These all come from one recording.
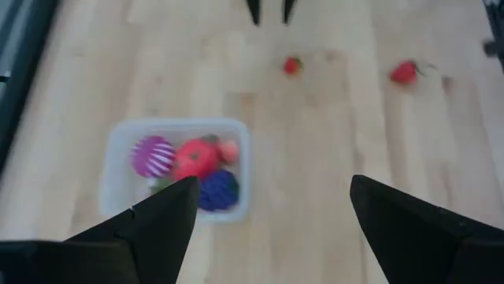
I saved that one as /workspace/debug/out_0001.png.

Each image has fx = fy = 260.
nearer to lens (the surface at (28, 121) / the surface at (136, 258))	surface at (136, 258)
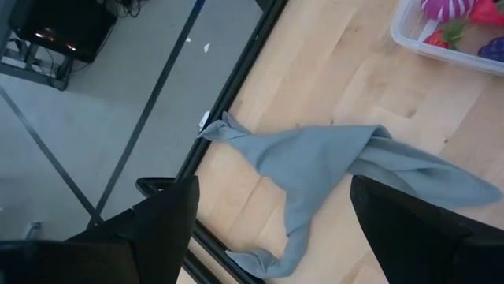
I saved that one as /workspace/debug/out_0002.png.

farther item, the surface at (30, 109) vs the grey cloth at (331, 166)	surface at (30, 109)
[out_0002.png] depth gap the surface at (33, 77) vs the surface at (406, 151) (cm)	175.6
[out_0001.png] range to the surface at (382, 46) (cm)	40.1
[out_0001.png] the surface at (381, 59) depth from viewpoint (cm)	39.4
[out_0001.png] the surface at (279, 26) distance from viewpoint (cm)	41.8
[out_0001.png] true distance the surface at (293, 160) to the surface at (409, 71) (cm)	21.6
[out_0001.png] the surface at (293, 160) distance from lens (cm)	35.0
